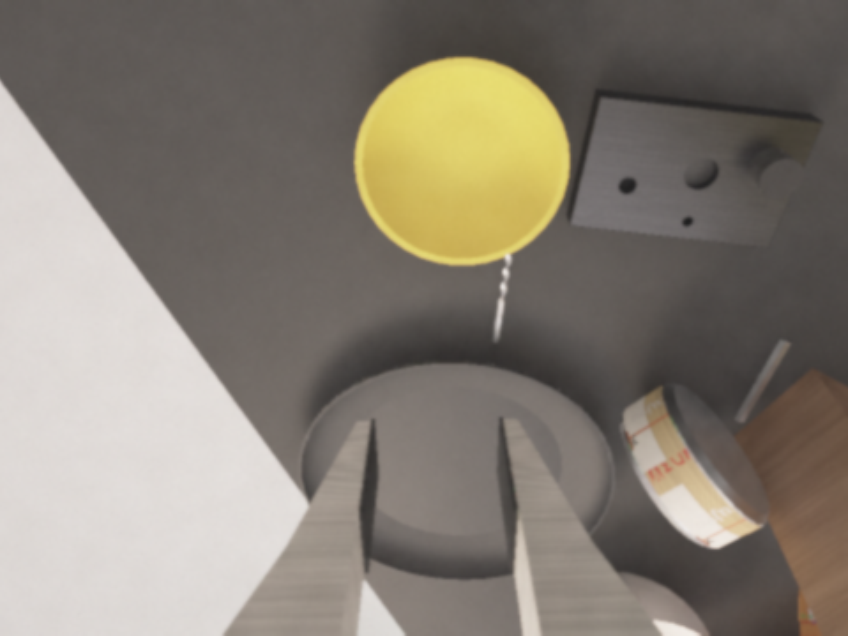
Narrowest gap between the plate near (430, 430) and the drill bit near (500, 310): 1.3 cm
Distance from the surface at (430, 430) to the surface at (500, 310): 10.0 cm
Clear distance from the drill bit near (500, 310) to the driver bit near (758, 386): 15.0 cm
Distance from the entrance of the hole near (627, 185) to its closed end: 0.9 cm
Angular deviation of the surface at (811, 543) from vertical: 0°
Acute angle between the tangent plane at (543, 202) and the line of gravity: 29°
